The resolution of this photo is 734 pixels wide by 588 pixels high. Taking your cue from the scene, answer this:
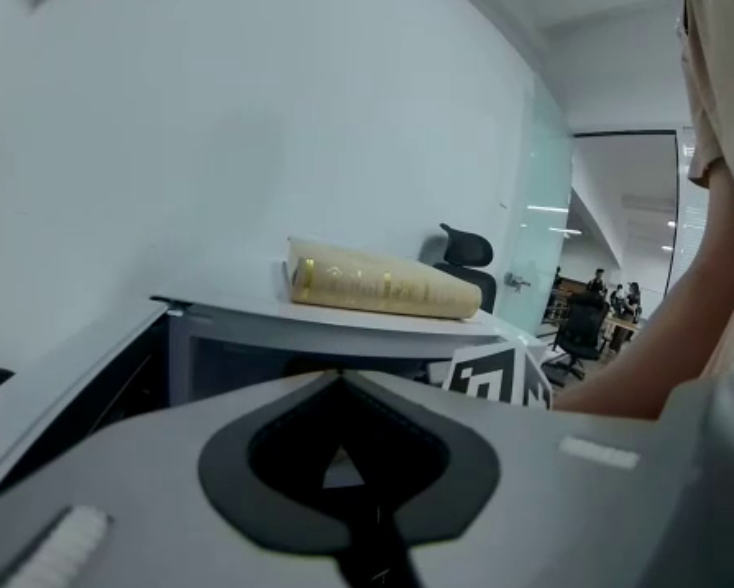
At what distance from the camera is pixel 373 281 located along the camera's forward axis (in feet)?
0.760

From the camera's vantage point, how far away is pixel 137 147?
44.1 cm

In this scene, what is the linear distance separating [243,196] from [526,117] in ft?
5.487

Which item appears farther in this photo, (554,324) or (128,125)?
(554,324)

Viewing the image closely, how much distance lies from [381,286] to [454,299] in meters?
0.094

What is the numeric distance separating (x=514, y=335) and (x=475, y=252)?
0.849 metres

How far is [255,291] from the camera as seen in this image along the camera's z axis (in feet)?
0.707

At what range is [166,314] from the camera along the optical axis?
14.1 centimetres

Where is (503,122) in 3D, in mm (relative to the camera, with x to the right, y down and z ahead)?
(775, -909, 1079)

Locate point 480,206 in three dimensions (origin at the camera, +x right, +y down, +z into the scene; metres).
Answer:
(0.579, -0.427, 1.147)

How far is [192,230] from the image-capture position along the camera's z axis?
0.602m

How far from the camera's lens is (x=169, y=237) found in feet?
1.885

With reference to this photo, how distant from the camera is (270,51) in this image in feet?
1.684

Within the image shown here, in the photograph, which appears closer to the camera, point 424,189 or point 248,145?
point 248,145

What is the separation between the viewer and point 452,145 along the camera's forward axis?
3.139 ft

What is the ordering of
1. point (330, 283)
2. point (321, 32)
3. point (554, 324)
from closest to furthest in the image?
point (330, 283)
point (321, 32)
point (554, 324)

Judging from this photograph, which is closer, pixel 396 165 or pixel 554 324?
pixel 396 165

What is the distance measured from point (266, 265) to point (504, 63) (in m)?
1.734

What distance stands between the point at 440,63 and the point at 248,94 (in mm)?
859

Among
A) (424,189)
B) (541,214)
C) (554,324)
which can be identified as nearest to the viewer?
(424,189)

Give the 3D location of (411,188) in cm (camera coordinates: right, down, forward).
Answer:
(18.2, -41.7, 92.1)

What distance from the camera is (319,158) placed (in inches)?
28.13

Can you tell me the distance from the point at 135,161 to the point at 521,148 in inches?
71.68
